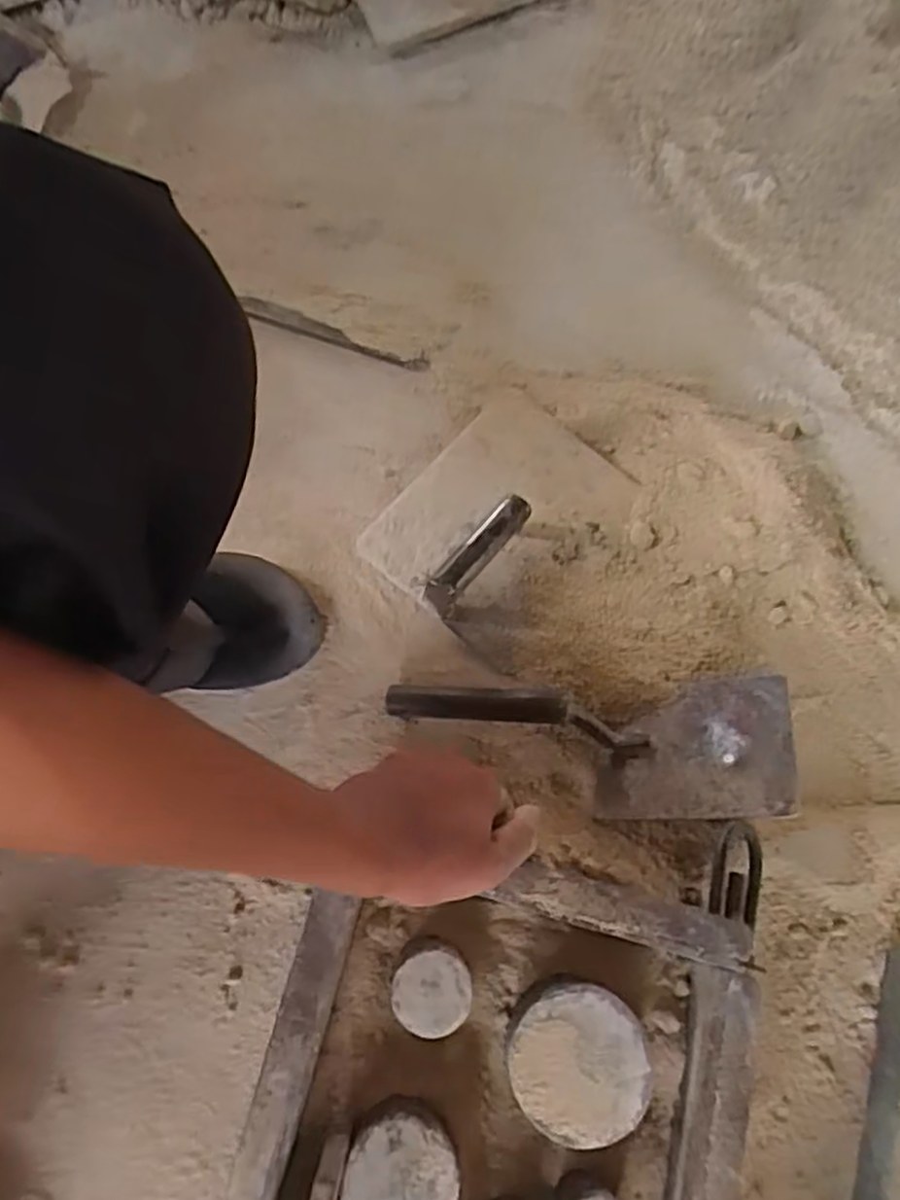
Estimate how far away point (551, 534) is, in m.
0.587
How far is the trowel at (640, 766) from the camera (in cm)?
52.9
